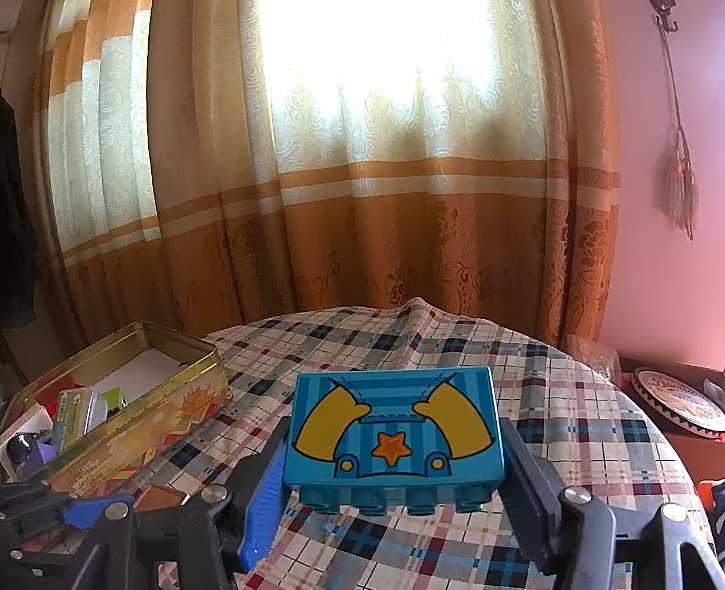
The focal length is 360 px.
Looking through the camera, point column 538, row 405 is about 0.237 m away.
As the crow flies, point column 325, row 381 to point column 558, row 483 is 0.076 m.
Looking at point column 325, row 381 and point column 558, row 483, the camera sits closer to point column 558, row 483.
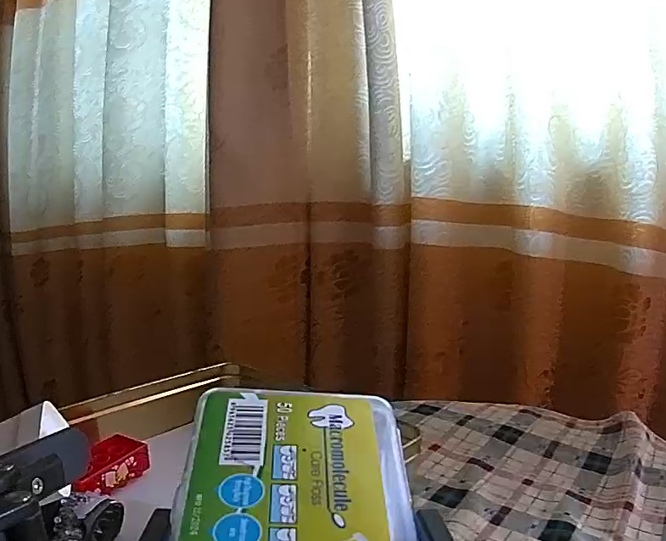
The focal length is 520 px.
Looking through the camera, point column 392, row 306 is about 0.770 m away.
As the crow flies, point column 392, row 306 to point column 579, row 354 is 0.282 m.
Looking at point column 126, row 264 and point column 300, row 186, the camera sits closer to point column 300, row 186.
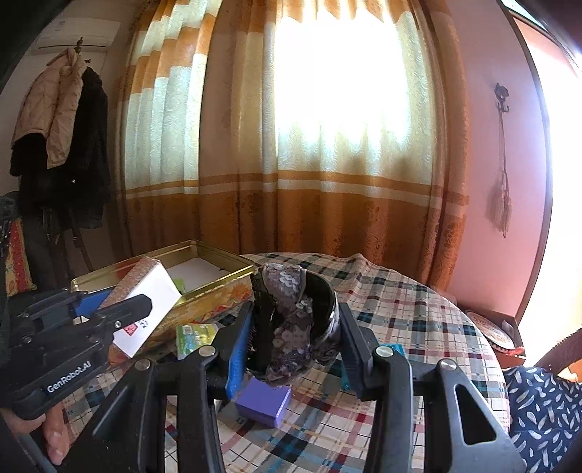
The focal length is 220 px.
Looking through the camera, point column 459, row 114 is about 0.408 m away.
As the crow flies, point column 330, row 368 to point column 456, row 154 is 0.621 m.
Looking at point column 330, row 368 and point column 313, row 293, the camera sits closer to point column 313, row 293.
